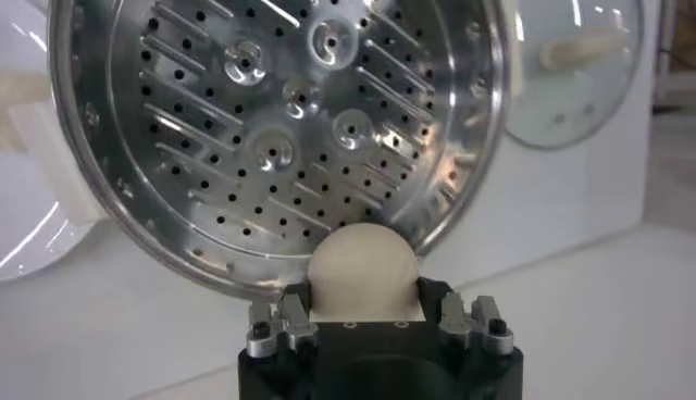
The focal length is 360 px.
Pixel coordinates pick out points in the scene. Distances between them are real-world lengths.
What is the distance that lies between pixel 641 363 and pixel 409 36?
1.446 ft

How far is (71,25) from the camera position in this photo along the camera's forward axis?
0.20 metres

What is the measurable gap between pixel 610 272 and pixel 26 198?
0.80 metres

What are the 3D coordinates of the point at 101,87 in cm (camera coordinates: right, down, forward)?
(-17.6, -8.4, 25.1)

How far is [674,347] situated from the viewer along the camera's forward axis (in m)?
0.42

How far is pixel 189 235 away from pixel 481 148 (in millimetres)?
249

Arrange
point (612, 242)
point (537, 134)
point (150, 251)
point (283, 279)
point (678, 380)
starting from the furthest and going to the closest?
point (612, 242), point (537, 134), point (678, 380), point (283, 279), point (150, 251)

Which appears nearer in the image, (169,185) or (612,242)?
(169,185)

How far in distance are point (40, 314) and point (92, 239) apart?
11.1cm

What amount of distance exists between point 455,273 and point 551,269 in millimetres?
180

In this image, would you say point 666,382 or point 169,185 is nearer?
point 169,185

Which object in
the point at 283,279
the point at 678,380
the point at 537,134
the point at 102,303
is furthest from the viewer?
the point at 537,134

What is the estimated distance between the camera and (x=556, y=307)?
0.52 m

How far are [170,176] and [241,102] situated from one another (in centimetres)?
8.4

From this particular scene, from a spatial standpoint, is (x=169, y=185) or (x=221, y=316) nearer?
(x=169, y=185)

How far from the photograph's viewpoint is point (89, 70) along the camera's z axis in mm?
230

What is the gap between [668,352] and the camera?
41.3cm

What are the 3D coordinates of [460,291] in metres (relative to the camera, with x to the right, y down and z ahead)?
(0.178, 0.138, 0.579)

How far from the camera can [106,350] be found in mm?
453

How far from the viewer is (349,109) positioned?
315 millimetres

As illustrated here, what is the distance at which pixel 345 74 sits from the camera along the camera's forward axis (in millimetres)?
305

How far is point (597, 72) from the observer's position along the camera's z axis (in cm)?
54.0

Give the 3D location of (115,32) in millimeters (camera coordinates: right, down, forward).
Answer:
(-166, -123, 250)
